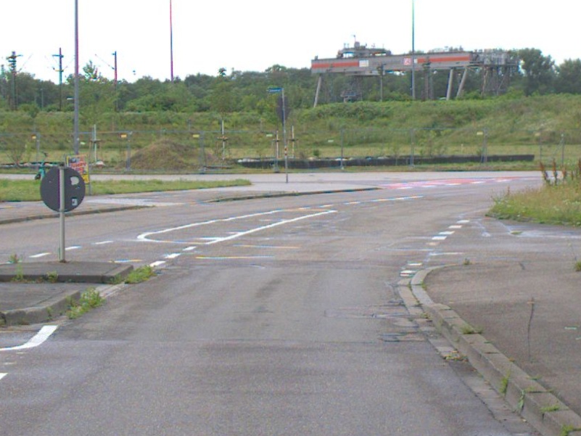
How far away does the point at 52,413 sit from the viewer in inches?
590

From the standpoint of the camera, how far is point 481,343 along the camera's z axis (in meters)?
19.6

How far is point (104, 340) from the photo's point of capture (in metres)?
21.2

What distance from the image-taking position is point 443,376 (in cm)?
1805

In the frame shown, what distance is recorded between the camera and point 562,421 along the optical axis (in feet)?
44.9

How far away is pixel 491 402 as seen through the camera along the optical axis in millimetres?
15886

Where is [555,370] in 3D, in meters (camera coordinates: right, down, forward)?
(1.79, 1.02, 16.83)

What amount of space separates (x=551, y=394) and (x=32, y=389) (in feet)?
11.9

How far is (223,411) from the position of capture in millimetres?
15149

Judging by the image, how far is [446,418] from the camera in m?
14.9

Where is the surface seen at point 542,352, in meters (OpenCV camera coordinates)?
(1.86, 0.99, 18.42)

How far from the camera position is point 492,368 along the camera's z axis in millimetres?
18191

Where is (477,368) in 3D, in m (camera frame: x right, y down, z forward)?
(1.40, 1.12, 18.64)
